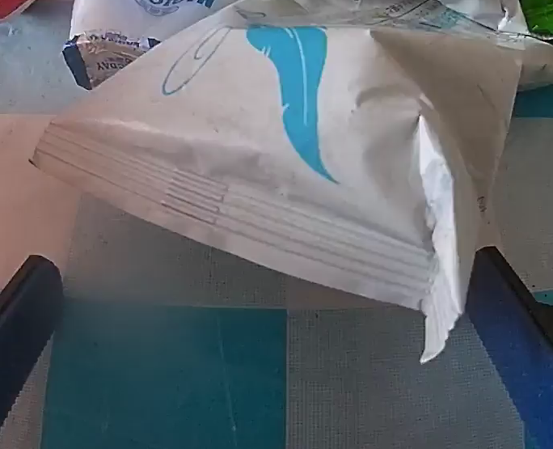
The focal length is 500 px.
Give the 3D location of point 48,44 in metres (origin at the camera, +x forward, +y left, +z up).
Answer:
(0.152, 0.080, 0.060)

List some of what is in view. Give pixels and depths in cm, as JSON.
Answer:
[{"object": "blue-and-white checked table", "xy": [156, 409], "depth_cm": 10.6}, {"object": "teal feather", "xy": [298, 137], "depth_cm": 7.8}]

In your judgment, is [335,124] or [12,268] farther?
[12,268]

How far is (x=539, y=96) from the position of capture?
0.477 ft

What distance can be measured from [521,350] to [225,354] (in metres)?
0.064

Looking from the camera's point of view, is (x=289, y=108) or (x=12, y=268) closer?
(x=289, y=108)

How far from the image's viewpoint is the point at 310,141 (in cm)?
7.8

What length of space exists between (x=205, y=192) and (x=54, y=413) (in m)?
0.068

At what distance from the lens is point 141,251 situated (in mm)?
122

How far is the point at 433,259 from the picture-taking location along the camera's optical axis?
0.073 meters

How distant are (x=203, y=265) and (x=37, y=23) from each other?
11.4cm

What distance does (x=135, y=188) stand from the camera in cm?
8.9

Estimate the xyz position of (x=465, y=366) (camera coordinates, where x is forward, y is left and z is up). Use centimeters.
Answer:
(11.0, -4.5, -3.6)

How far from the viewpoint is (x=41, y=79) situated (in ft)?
0.476

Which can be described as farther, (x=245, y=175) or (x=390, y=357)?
(x=390, y=357)

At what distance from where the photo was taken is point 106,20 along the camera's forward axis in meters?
0.126

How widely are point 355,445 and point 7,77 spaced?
0.152m

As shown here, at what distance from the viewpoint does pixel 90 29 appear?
124mm
